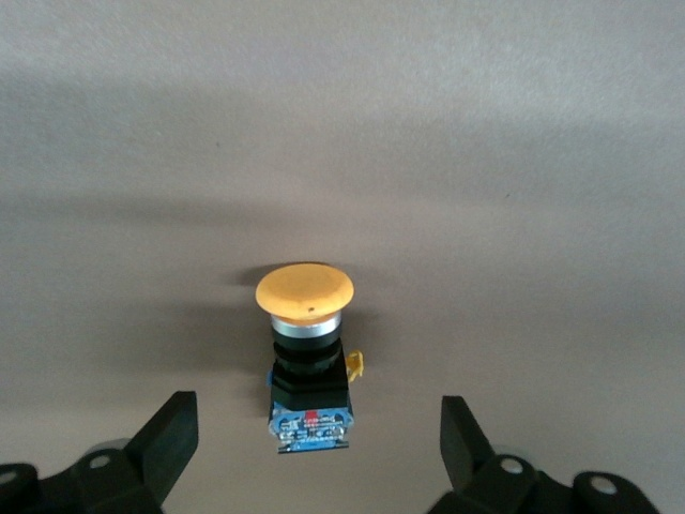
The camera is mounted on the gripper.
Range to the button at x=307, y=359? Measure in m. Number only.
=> 0.167
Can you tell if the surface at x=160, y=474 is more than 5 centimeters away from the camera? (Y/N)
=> Y
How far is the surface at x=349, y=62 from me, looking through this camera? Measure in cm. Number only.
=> 15.6
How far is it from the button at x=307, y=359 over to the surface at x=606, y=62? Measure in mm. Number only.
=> 170
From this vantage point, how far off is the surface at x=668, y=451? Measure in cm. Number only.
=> 25.0
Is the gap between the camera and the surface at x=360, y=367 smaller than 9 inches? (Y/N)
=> Y
